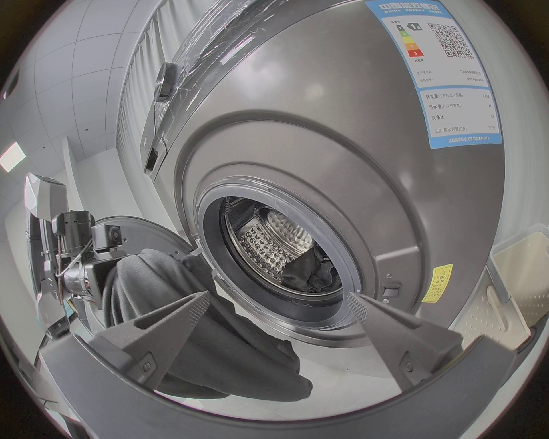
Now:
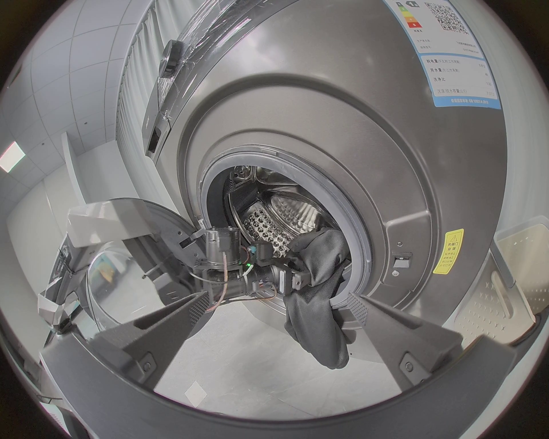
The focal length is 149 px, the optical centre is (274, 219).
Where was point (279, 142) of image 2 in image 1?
[271, 177]
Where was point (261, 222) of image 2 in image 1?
[258, 238]
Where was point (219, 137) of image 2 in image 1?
[213, 166]
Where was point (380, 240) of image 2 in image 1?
[370, 271]
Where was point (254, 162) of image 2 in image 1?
[248, 194]
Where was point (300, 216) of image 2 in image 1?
[297, 232]
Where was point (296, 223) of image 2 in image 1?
[293, 239]
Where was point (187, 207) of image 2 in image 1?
[185, 227]
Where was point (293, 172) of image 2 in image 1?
[285, 208]
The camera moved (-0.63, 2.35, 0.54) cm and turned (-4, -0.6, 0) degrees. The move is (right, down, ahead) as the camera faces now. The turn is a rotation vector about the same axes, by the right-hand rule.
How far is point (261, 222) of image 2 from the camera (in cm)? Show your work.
In image 1: (258, 238)
Lens distortion: small
Corrected for the turn = (258, 238) rotated by (4, 0.6, 0) degrees = (260, 227)
Shift in y = 227 − 222 = 5 px, too small to triangulate
Depth ≈ 58.4 cm
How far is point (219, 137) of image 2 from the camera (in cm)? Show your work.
In image 1: (213, 166)
Lens distortion: too large to triangulate
Depth ≈ 17.3 cm
